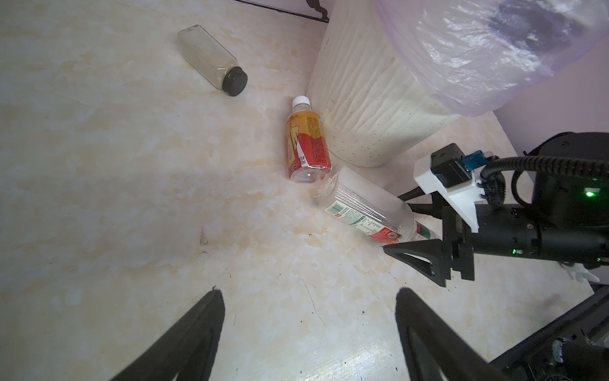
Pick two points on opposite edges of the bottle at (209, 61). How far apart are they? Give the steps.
Real span ≈ 5.2 cm
Endpoints: (200, 72), (223, 47)
Span in the image = √((223 - 200)² + (72 - 47)²) = 34 px
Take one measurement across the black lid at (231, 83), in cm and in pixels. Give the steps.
Real span ≈ 4.0 cm
Endpoints: (226, 92), (242, 70)
Span in the image = √((242 - 226)² + (92 - 70)²) = 27 px
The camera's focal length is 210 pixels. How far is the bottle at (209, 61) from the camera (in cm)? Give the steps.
Distance = focal length × real span / span in the image = 210 × 5.2 / 34 = 32.1 cm
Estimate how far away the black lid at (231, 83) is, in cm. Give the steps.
Distance = focal length × real span / span in the image = 210 × 4.0 / 27 = 31.1 cm
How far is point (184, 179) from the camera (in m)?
0.282
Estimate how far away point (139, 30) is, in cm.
34.1
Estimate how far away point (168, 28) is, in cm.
36.1
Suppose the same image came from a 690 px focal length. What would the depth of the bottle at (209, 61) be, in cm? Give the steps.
Distance = focal length × real span / span in the image = 690 × 5.2 / 34 = 105.5 cm
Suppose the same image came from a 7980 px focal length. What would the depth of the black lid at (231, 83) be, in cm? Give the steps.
Distance = focal length × real span / span in the image = 7980 × 4.0 / 27 = 1182.2 cm
